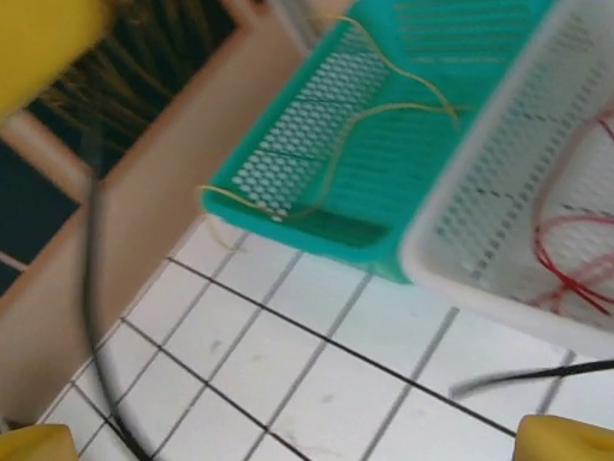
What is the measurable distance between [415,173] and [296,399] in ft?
0.885

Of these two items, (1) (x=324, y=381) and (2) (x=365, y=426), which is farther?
(1) (x=324, y=381)

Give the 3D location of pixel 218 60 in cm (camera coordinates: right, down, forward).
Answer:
(-13.0, -25.0, 82.0)

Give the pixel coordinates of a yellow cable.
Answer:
(394, 106)

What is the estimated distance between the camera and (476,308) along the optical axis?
36.3 centimetres

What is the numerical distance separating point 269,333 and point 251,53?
0.470 m

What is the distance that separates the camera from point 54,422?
2.161 ft

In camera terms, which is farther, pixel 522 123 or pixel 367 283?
pixel 367 283

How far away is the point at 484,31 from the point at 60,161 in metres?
0.529

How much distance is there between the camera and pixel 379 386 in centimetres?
47.8

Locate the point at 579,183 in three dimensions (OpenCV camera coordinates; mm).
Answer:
(238, -41, 501)

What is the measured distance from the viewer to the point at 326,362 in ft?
1.706

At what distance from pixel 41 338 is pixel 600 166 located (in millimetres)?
680

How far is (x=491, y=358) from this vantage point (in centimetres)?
44.5

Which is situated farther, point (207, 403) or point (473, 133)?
point (207, 403)

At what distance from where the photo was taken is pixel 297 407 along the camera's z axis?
1.656 ft

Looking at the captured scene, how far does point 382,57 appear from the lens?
68.1 cm

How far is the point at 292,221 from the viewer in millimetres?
649
